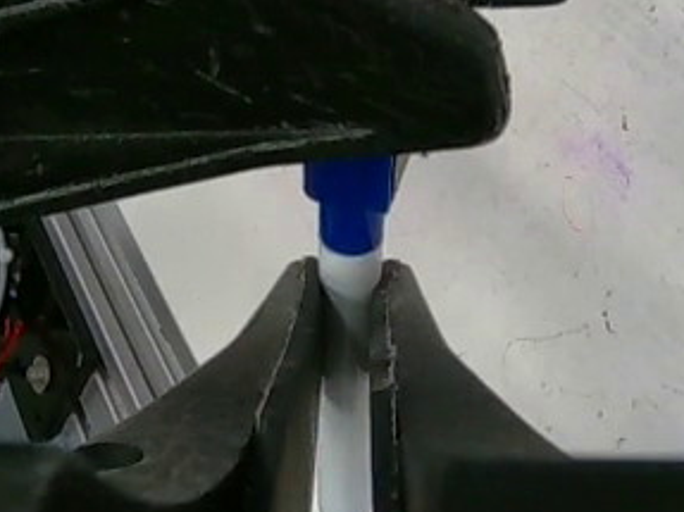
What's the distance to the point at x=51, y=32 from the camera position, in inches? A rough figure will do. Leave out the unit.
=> 4
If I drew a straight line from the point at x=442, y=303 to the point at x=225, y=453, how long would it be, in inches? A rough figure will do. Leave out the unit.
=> 9
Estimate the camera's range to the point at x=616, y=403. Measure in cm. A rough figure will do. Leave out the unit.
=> 26
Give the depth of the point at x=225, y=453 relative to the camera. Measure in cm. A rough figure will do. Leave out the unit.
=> 8
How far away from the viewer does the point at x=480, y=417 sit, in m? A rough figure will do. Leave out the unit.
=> 0.09
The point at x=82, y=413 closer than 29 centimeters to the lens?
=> No
